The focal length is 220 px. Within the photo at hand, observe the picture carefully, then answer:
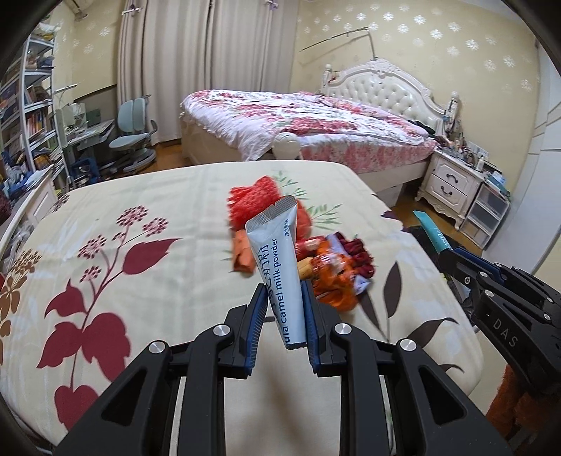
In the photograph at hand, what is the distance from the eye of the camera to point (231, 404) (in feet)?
0.399

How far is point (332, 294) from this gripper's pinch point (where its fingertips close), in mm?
71

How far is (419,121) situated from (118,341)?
2.545 meters

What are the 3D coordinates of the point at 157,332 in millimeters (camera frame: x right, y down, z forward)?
(-113, 87, 158)

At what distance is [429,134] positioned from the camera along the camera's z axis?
4.771 feet

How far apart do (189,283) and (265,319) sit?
0.285 feet

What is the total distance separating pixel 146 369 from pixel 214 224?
0.240 meters

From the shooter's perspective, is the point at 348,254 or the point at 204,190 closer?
the point at 348,254

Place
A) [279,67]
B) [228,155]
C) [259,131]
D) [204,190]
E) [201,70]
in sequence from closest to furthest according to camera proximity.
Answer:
[204,190] < [259,131] < [228,155] < [201,70] < [279,67]

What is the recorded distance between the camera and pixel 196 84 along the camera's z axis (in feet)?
6.759

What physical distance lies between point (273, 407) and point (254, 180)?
34.9 cm

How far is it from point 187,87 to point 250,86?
0.901m

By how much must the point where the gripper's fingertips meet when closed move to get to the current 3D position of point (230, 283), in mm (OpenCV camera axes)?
(-51, 13, 79)

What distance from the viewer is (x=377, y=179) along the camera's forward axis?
116.3 centimetres

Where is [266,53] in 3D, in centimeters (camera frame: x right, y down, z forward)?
(-21.6, -258.3, 223.0)

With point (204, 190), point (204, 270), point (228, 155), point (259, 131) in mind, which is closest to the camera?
point (204, 270)

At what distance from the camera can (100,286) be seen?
17.9cm

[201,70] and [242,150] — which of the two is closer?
[242,150]

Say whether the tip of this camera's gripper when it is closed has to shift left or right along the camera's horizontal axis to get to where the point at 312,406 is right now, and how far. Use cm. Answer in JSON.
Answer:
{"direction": "right", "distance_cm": 2.4}

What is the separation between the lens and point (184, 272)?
213 millimetres

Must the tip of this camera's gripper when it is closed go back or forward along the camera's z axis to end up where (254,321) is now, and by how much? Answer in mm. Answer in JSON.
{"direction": "back", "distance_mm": 46}

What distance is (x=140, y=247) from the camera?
0.232m

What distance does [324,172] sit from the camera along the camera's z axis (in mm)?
444

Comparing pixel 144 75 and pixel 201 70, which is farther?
pixel 201 70

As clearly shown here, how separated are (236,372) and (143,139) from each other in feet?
7.901

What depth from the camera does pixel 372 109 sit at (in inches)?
61.52

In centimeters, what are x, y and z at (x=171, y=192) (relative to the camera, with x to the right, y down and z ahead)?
(-19.4, -7.7, 33.8)
